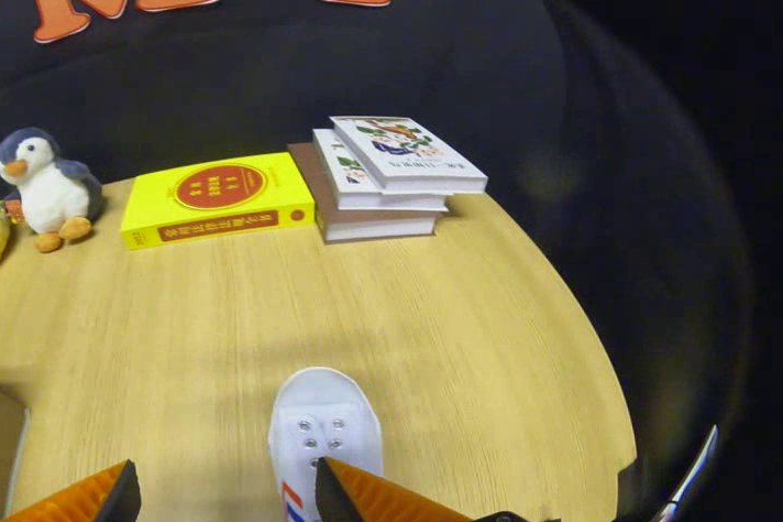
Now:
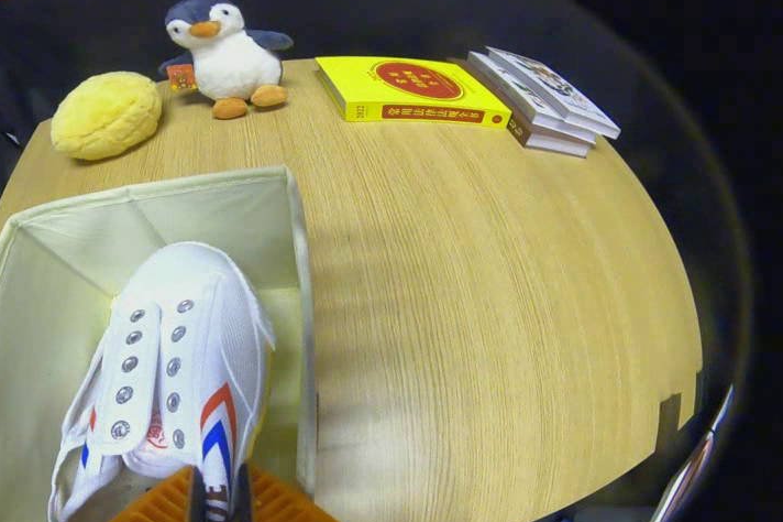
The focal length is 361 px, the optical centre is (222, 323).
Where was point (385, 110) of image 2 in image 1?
[162, 233]
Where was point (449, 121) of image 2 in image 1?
[236, 231]
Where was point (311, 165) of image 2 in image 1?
[75, 300]
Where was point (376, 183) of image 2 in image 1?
[117, 317]
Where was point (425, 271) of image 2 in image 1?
[116, 408]
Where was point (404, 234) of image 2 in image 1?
[114, 370]
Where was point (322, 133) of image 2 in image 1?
[103, 266]
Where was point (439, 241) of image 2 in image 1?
[145, 377]
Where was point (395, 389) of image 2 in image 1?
hidden
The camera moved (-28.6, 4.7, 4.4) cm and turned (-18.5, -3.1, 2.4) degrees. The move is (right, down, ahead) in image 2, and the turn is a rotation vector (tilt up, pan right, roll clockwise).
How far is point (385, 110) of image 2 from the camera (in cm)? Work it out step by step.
Same point in image 1: (162, 233)
Lens distortion: too large to triangulate
Depth ≈ 36.9 cm
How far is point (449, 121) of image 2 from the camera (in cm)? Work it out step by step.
Same point in image 1: (236, 231)
Lens distortion: too large to triangulate
Depth ≈ 36.1 cm
